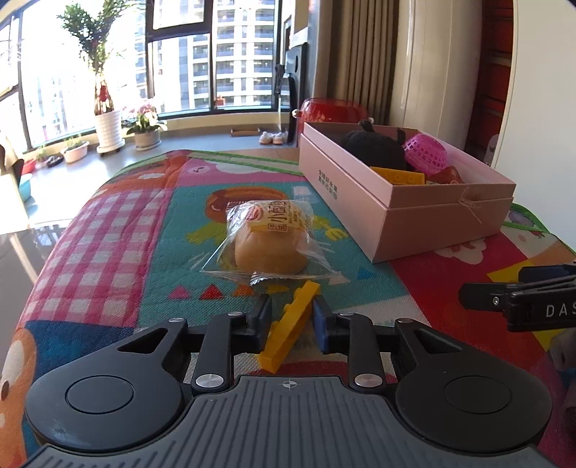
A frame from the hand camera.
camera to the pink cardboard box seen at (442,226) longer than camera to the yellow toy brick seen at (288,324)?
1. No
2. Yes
2. Yes
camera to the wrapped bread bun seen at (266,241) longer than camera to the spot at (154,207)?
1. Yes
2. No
2. No
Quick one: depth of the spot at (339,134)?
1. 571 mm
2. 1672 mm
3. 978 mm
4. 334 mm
4. 334 mm
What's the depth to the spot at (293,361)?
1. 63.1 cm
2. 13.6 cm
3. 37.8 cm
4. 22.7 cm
2. 13.6 cm
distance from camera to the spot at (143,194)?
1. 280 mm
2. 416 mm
1. 280 mm
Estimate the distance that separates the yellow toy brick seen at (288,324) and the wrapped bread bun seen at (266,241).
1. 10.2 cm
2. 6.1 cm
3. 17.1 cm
2. 6.1 cm
